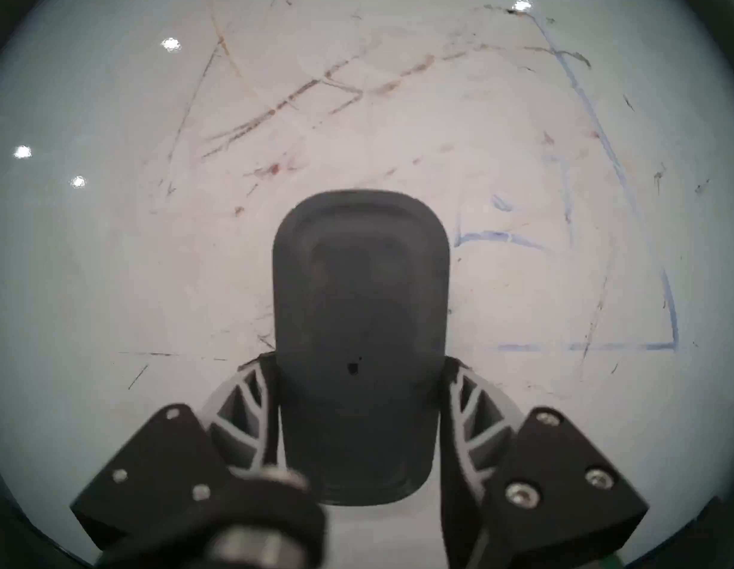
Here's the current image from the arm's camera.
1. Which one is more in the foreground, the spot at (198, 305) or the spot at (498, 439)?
the spot at (498, 439)
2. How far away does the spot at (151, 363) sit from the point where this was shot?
~14.5 centimeters
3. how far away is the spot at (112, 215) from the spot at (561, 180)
~22.5 centimeters
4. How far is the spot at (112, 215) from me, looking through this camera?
~13.2 centimeters
